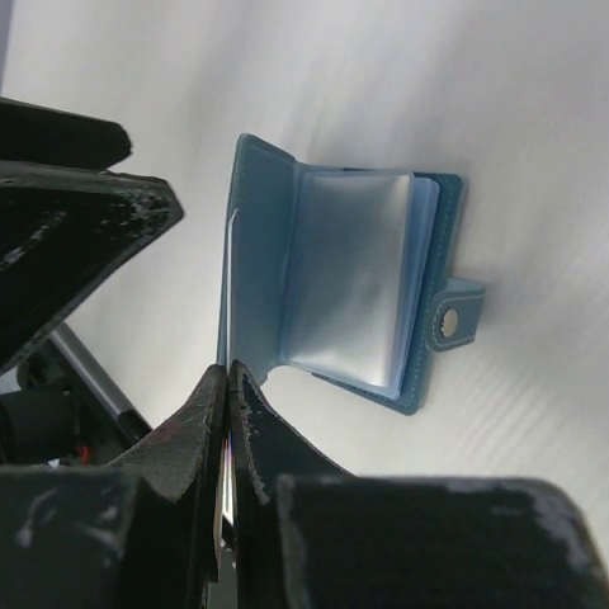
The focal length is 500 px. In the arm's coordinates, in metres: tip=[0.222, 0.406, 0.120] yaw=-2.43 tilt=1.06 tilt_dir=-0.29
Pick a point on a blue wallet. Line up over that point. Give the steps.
Blue wallet: pixel (339, 292)
Where the gripper would land: (344, 354)
Gap right in the picture: about -0.003 m
Gap up in the picture: about 0.025 m
Picture right, in the arm's axes = (cos(yaw), sin(yaw)) = (cos(-2.43), sin(-2.43)) = (-0.757, -0.653)
Picture up, in the arm's axes = (-sin(yaw), cos(yaw)) = (0.653, -0.757)
Move = gap right * picture right + gap up * picture up = -0.003 * (-0.757, -0.653) + 0.025 * (0.653, -0.757) = (0.019, -0.017) m
Target = tip + move = (0.222, 0.406) + (0.019, -0.017) = (0.241, 0.389) m
Distance to move = sqrt(0.019^2 + (-0.017)^2) = 0.025 m
Lined up before moving (within 0.02 m)? 0.025 >= 0.02, so no
